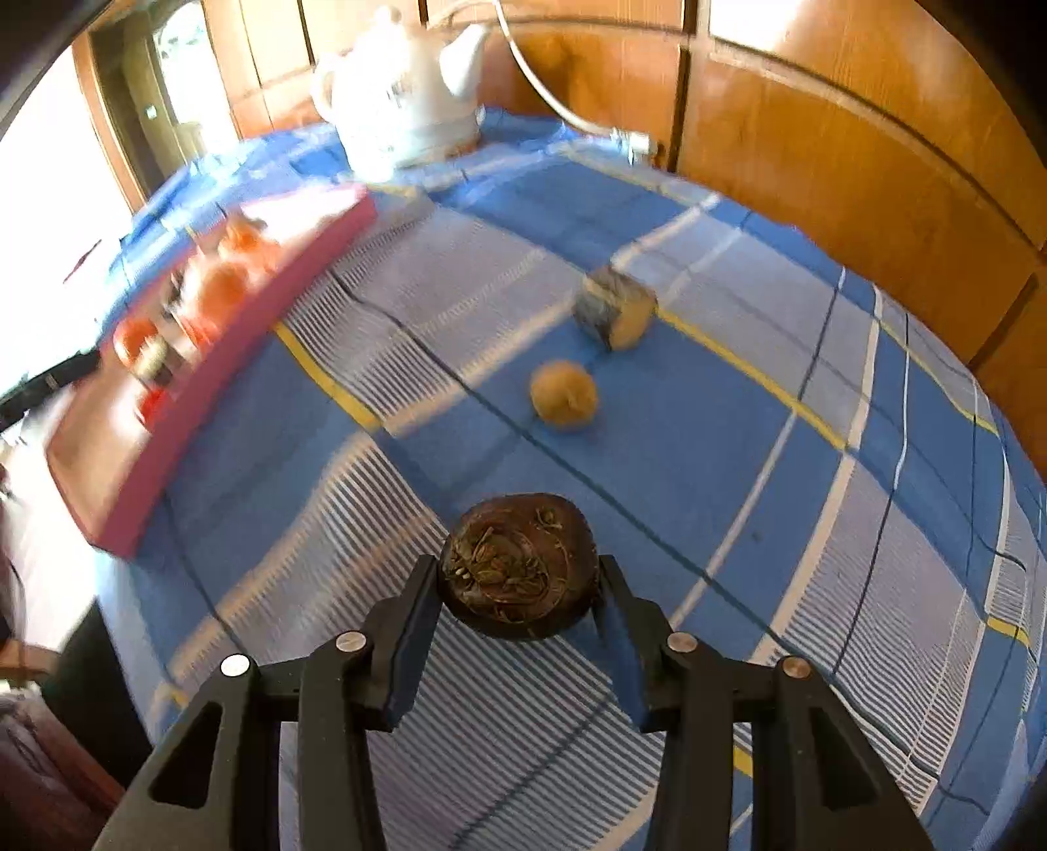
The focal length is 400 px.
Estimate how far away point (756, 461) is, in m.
0.161
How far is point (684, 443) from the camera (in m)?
0.167
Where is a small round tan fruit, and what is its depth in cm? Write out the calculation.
Position in the image: (565, 400)
Opposite edges: (530, 394), (597, 394)
Size in the image = 597 - 530 = 67 px
Real size ~ 2.7 cm
Distance = focal length * real size / size in the image = 400 * 2.7 / 67 = 16.1 cm
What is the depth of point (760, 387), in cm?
17.9
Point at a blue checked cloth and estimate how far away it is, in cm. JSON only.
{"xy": [790, 468], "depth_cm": 15.8}
